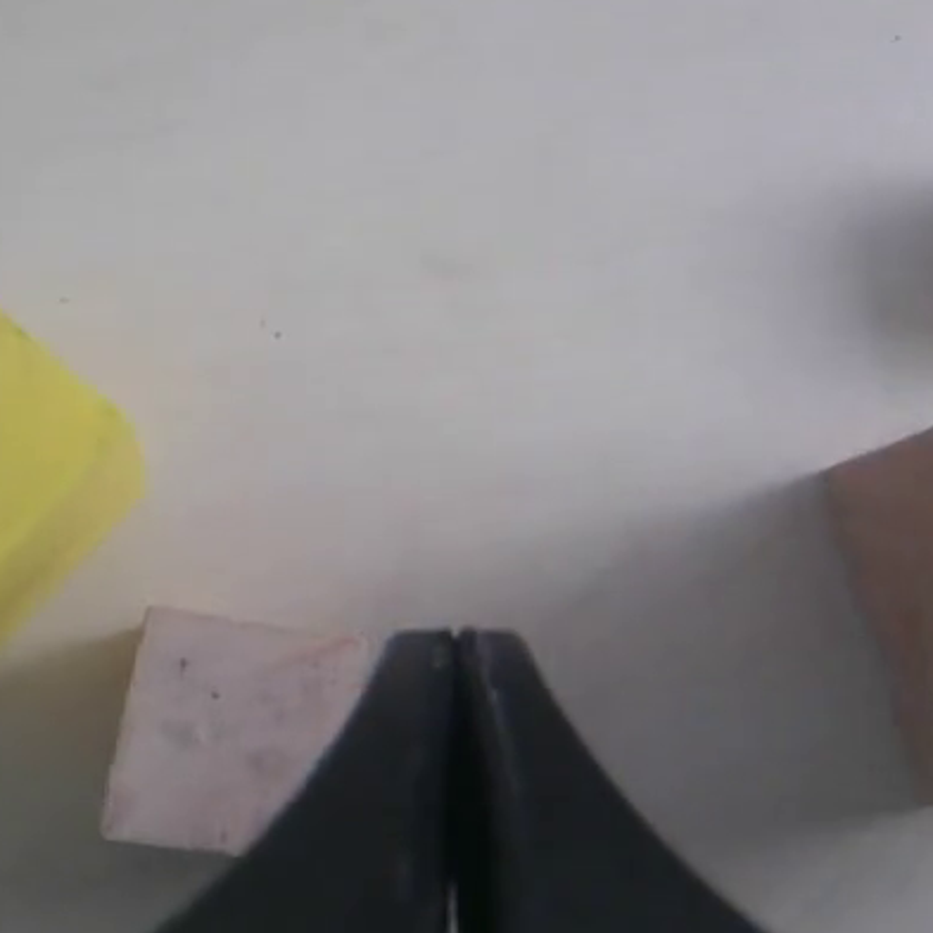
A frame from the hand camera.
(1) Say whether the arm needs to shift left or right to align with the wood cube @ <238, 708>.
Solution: left
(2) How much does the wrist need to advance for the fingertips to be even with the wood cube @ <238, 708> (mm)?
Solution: 72 mm
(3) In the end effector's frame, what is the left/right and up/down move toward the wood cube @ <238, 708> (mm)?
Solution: left 39 mm, then down 49 mm
